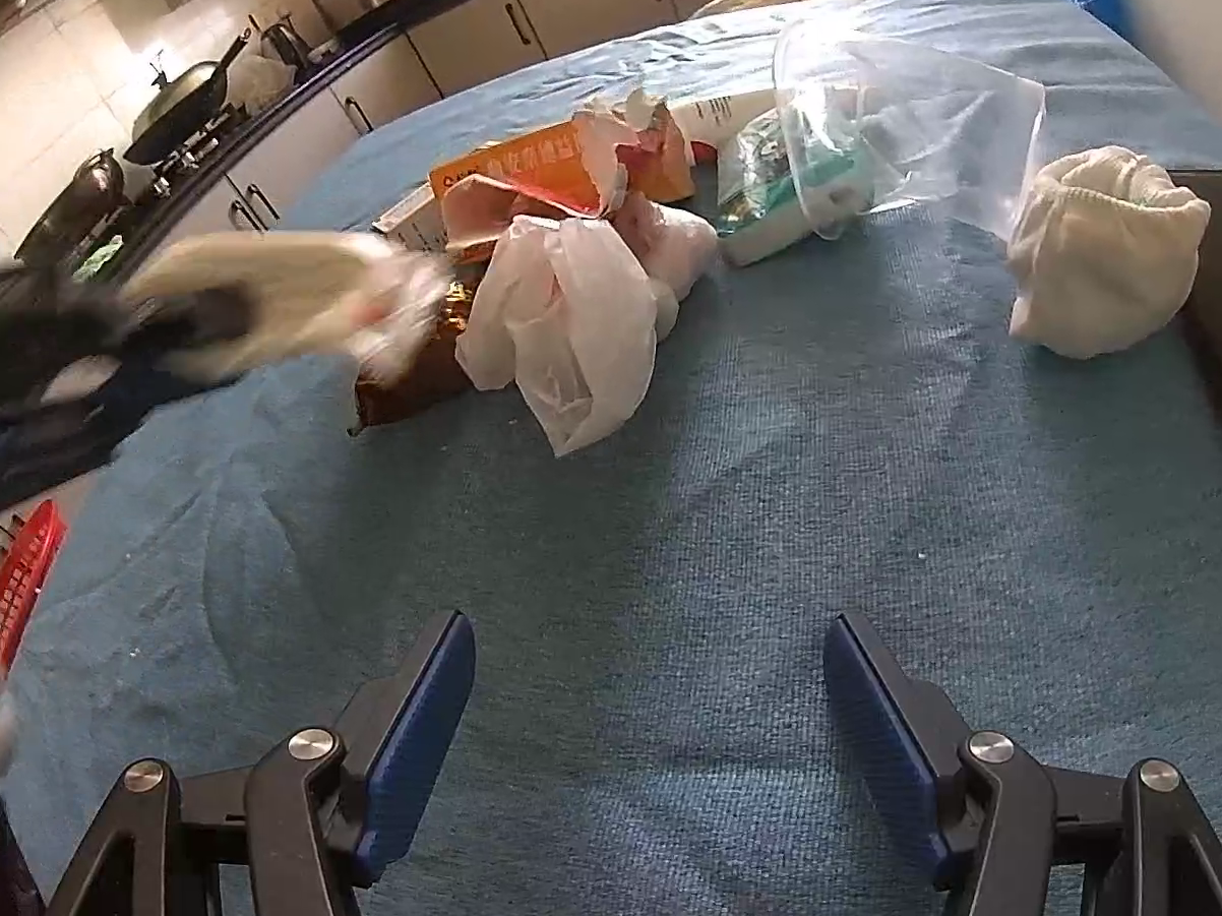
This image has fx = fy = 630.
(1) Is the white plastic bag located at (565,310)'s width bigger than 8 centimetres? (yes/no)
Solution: No
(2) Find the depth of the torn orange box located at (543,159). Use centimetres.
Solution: 22.8 centimetres
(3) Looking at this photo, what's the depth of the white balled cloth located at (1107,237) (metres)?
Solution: 0.113 metres
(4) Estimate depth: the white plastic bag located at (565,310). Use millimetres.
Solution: 149 millimetres
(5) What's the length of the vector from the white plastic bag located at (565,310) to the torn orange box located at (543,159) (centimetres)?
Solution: 11.6 centimetres
